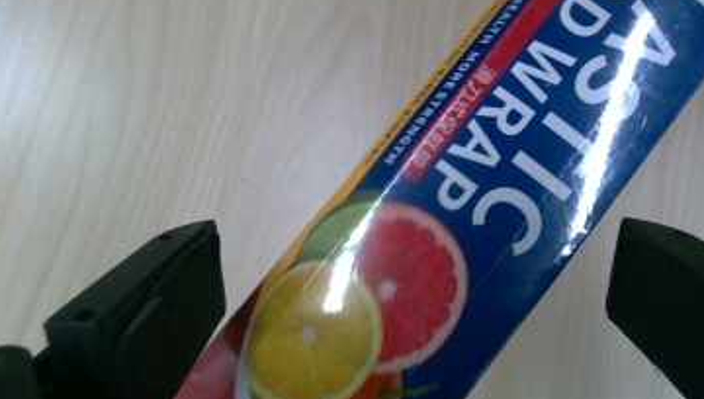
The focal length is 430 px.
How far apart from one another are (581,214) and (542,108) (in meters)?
0.025

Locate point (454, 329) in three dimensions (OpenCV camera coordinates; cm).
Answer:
(2.2, 2.7, 8.8)

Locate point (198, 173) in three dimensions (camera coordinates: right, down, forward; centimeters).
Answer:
(-8.1, -1.4, 23.1)

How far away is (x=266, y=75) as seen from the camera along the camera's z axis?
238mm

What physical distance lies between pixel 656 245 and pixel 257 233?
180mm

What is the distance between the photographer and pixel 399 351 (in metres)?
0.088

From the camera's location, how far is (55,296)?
0.224 metres

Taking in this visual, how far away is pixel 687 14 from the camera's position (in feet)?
0.298

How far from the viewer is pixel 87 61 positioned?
0.248 metres

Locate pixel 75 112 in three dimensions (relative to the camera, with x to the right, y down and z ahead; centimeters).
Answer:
(-15.3, -4.8, 24.3)

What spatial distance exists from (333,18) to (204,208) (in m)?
0.127

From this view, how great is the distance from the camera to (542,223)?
0.089 metres

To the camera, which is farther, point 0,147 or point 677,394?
point 0,147

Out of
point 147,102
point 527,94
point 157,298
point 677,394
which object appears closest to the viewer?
point 157,298

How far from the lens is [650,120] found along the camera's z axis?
0.089 metres

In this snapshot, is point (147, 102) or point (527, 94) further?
point (147, 102)

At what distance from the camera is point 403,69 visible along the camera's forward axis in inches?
9.14

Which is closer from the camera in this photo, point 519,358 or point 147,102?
point 519,358

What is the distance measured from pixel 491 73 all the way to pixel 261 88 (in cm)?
16.8

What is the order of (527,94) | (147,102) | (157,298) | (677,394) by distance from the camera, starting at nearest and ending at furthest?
1. (157,298)
2. (527,94)
3. (677,394)
4. (147,102)

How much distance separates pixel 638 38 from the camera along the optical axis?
0.091 metres

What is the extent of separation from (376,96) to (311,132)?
1.56 inches

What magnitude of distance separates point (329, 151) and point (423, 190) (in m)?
0.140
